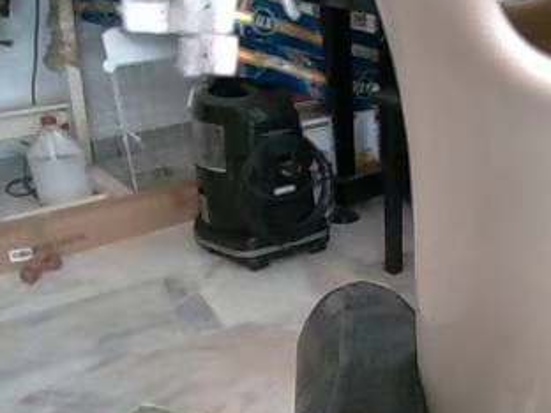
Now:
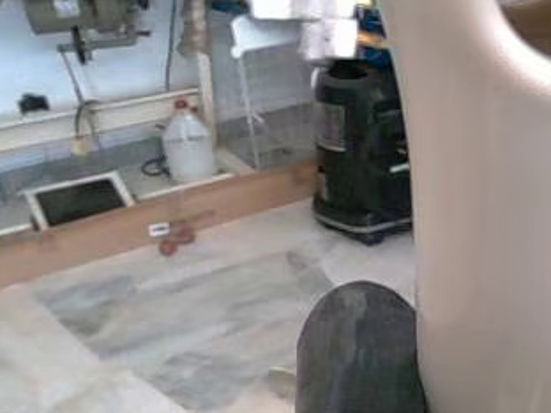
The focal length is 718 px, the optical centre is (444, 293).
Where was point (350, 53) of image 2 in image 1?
[231, 71]
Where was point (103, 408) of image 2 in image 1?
out of view
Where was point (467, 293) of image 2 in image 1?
moved
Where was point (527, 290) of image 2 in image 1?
moved
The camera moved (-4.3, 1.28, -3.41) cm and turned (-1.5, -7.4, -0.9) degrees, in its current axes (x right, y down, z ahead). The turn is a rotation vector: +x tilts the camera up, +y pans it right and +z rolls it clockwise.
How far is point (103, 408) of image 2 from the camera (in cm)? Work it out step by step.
Match in image 1: out of view, so can't triangulate
Estimated depth ≈ 123.4 cm
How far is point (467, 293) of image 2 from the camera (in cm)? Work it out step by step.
Match in image 1: it moved, so can't triangulate
Estimated depth ≈ 6.6 cm
